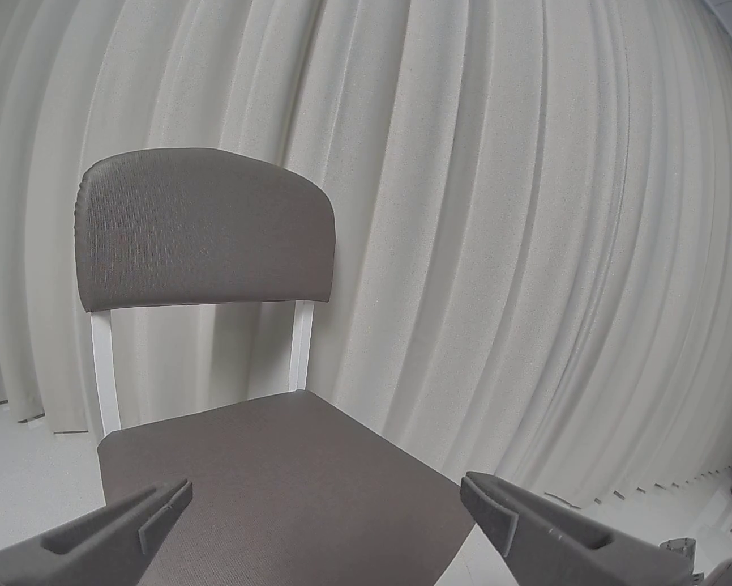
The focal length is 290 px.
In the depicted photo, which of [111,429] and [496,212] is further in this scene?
[496,212]

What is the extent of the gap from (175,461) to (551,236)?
86.8 cm

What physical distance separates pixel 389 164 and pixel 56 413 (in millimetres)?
1214

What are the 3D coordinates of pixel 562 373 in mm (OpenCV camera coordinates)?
(541, 199, 715)

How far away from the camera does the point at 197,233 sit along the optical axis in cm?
33.1

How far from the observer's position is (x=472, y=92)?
59.8 cm

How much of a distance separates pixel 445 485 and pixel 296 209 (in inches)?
18.24

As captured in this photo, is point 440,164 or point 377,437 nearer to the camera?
point 377,437

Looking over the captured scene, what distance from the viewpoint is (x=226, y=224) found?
0.36 m

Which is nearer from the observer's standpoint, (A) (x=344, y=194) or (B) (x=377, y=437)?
(B) (x=377, y=437)

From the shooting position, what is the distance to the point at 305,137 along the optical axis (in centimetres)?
59.5

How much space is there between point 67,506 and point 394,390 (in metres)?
0.89

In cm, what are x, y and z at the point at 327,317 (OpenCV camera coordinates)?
(-8.2, 5.1, 62.8)

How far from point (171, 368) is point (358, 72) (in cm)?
79.9

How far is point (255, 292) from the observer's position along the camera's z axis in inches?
16.14

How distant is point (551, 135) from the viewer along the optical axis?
66.3cm

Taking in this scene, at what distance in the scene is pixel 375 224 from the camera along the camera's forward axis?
2.228 feet

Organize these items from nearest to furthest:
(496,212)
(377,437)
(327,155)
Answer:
(377,437), (327,155), (496,212)

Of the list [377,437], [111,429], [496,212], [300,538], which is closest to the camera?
[300,538]

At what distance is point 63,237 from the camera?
498 millimetres

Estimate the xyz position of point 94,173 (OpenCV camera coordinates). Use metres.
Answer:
(-0.289, -0.147, 0.232)

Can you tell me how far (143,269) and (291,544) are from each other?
34.4cm

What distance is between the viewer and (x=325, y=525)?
24.7 centimetres
